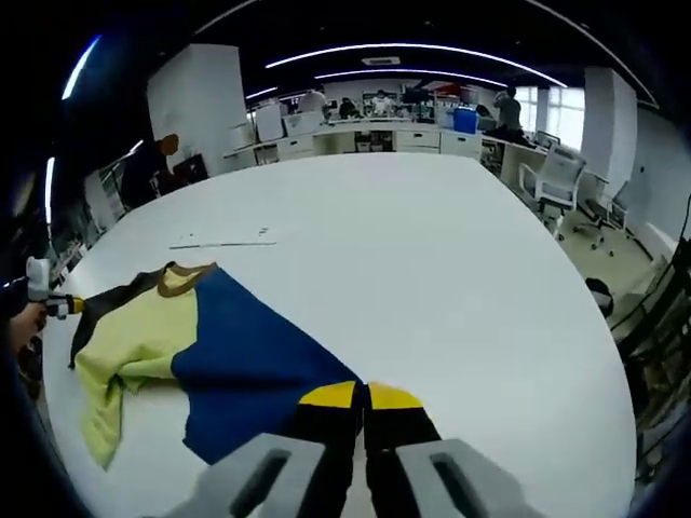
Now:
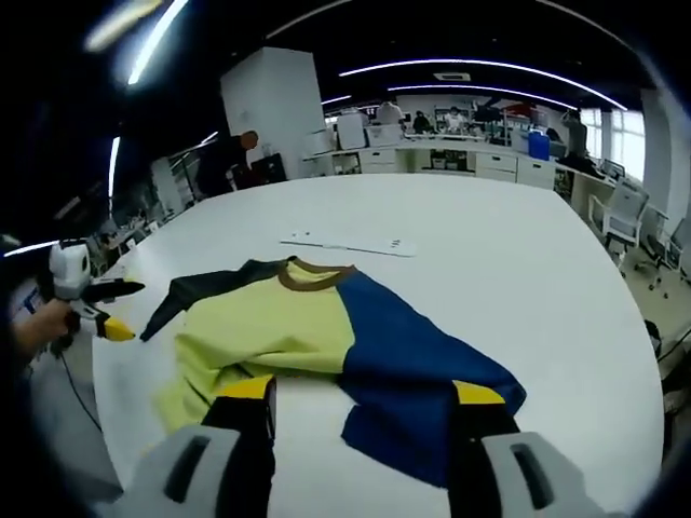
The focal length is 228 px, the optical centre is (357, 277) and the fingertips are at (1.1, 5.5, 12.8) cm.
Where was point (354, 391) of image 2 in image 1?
[191, 395]
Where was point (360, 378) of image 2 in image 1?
[193, 381]
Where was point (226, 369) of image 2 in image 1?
[112, 383]
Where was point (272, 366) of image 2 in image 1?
[134, 376]
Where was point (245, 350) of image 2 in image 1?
[115, 362]
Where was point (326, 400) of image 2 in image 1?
[175, 405]
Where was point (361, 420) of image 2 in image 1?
[197, 424]
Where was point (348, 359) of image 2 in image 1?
[175, 363]
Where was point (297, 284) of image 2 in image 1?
[169, 290]
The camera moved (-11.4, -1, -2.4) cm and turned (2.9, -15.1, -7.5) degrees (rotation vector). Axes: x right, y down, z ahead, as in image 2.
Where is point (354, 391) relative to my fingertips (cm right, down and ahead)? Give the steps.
In image 1: (191, 395)
Lens distortion: too large to triangulate
Depth by eye ≈ 19.0 cm
Right of the camera ≈ -0.2 cm
Down from the camera ≈ 10.4 cm
Offset = (right, down, depth) - fingertips = (-0.2, 10.4, 19.0) - (1.1, 5.5, 12.8) = (-1.3, 4.9, 6.2) cm
Between the fingers? no
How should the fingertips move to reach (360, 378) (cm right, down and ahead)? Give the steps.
In image 1: (193, 381)
Lens distortion: too large to triangulate
Depth by eye ≈ 19.1 cm
Right of the camera ≈ 0.3 cm
Down from the camera ≈ 9.1 cm
Offset = (right, down, depth) - fingertips = (0.3, 9.1, 19.1) - (1.1, 5.5, 12.8) = (-0.8, 3.6, 6.3) cm
Between the fingers? no
